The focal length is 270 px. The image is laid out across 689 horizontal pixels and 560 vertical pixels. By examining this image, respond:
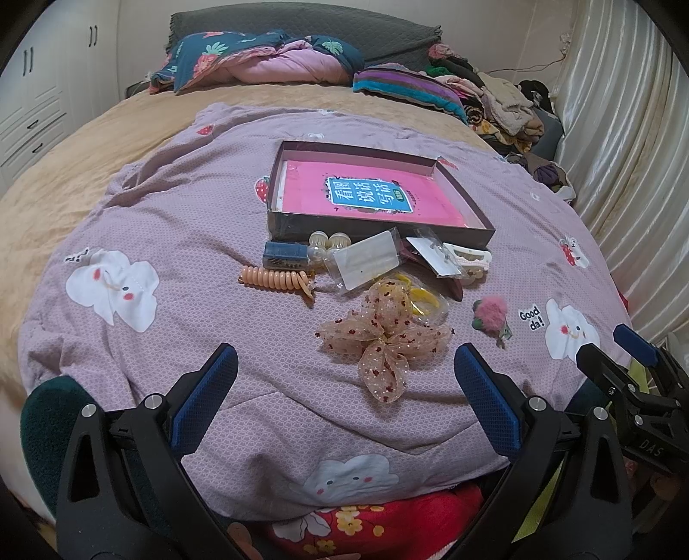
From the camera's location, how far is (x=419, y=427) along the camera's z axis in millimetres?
192

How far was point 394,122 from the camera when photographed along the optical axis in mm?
756

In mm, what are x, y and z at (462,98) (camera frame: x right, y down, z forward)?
(780, -1159, 1332)

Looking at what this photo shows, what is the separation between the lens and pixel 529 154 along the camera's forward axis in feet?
4.636

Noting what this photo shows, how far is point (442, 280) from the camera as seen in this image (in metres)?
0.295

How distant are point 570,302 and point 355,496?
1.396 ft

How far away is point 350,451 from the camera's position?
183 mm

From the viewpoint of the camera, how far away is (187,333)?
20.3 cm

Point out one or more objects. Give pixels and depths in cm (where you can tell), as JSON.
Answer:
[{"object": "small dark blue case", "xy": [284, 255], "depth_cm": 24.6}, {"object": "pink book", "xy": [366, 194], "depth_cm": 38.8}, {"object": "shallow dark box", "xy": [470, 205], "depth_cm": 38.8}, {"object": "lilac quilt", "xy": [172, 241], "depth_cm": 26.2}, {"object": "orange coil tie", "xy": [276, 278]}, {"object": "beige gauze bow", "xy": [383, 340], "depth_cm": 21.0}]

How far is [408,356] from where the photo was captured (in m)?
0.210

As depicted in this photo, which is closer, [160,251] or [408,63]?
[160,251]

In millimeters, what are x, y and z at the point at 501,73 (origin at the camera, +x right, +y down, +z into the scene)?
(1386, -1773, 1507)

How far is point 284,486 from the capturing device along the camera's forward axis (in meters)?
0.160

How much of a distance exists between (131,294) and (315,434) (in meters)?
0.229

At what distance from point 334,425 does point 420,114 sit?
115.9 cm

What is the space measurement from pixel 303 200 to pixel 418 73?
4.226 feet

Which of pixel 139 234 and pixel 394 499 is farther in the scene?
pixel 139 234

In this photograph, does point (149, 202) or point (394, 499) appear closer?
point (394, 499)
